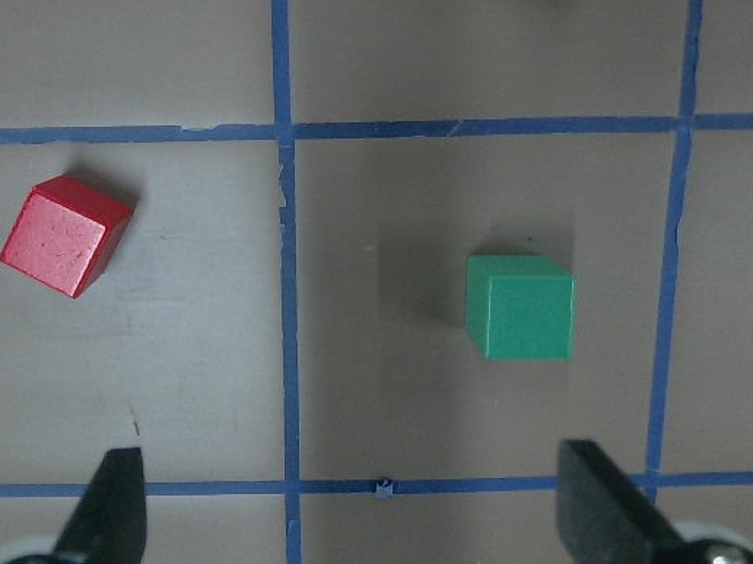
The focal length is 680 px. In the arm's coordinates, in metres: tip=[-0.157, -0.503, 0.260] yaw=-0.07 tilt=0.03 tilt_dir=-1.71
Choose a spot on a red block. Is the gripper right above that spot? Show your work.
Red block: pixel (70, 228)
Going straight down, the gripper lands at: (316, 247)
Error right in the image ≈ -0.135 m
Error up in the image ≈ 0.024 m
Image right, in the arm's axes = (cos(yaw), sin(yaw)) = (cos(-0.07), sin(-0.07)) = (0.998, -0.070)
Image up, in the arm's axes = (-sin(yaw), cos(yaw)) = (0.070, 0.998)
Move = error right × image right + error up × image up = -0.135 × (0.998, -0.070) + 0.024 × (0.070, 0.998) = (-0.133, 0.033) m
New position = tip + move = (-0.157, -0.503) + (-0.133, 0.033) = (-0.290, -0.470) m
Distance to move = √((-0.133)² + 0.033²) = 0.137 m
Lined up (within 0.02 m)? 0.137 ≥ 0.02, so no
